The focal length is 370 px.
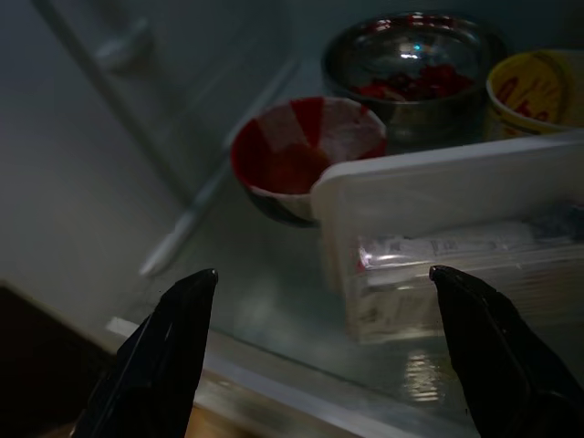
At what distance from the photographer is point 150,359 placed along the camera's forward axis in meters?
0.070

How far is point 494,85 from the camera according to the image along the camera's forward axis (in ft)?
0.846

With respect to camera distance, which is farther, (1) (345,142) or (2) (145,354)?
(1) (345,142)

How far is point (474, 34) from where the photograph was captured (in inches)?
13.44

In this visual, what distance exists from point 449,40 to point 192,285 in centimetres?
36.5

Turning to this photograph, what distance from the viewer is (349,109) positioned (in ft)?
0.965

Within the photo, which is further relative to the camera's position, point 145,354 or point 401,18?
point 401,18

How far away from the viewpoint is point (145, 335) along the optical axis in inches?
3.00

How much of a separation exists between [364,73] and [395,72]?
3.0 centimetres

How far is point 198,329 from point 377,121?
22.4 cm

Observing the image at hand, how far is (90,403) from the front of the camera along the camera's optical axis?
6.3cm

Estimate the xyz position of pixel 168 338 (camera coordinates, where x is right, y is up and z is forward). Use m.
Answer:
(-0.025, -0.025, 0.075)

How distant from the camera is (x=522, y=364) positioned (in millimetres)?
69

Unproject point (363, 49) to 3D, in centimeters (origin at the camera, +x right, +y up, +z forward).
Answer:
(7.3, 17.1, 38.1)

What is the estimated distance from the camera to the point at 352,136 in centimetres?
29.8

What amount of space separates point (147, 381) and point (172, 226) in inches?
9.88

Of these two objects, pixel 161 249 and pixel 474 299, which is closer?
pixel 474 299
